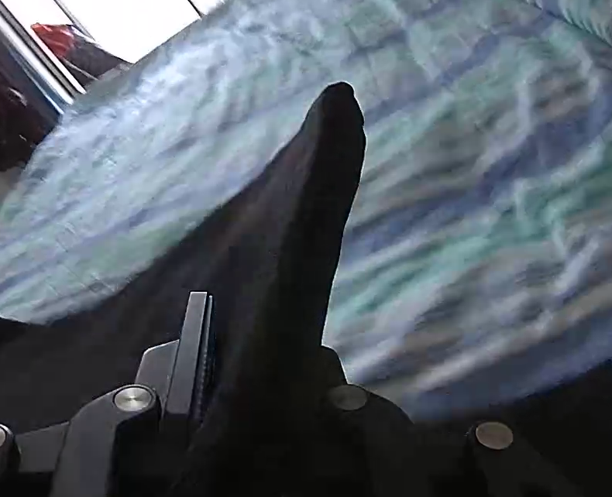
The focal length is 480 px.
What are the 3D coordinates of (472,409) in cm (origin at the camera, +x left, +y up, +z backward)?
(-10.1, -9.7, -26.3)

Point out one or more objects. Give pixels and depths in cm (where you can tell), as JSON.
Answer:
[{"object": "bed", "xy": [538, 132], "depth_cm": 37.8}, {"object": "pants", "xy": [306, 239]}]

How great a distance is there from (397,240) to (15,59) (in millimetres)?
2984

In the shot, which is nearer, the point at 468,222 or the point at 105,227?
the point at 468,222

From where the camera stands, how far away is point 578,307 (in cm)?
26.0

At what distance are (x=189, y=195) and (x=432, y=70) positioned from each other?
381 mm

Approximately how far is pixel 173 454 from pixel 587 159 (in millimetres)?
362

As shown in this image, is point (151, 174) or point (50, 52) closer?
point (151, 174)

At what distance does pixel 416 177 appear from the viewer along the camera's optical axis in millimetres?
447

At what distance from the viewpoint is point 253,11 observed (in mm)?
1261

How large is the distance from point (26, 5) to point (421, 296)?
11.132ft

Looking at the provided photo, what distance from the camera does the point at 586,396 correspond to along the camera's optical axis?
21.6 centimetres

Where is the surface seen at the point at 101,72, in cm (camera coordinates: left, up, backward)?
(148.8, 127.9, -310.6)

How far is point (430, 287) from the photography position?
348 mm

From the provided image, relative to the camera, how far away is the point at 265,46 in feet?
3.262

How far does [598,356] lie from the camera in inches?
9.09

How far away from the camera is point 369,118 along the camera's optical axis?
56.6cm
